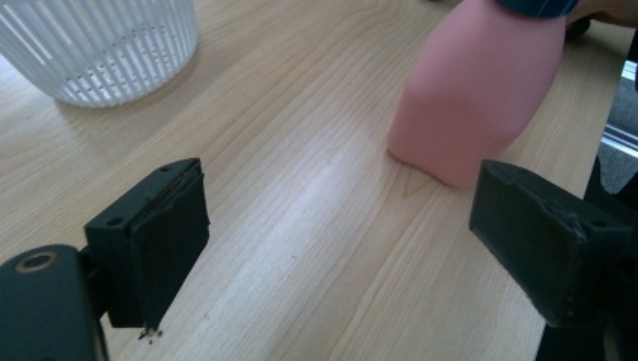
Checking the basket @ x=97, y=45 against the bottle @ x=474, y=97, the one with less depth is the bottle.
Seen from the camera, pixel x=304, y=336 lies at a depth of 171 millimetres.
The image puts pixel x=495, y=325 at a depth of 178 millimetres.
Of pixel x=522, y=226 and pixel x=289, y=86, the lower depth value goes to pixel x=522, y=226.
Along the depth axis, pixel x=387, y=50 lies beyond pixel x=235, y=154 by 65 millimetres.
The scene depth at pixel x=279, y=214 is 205 millimetres.
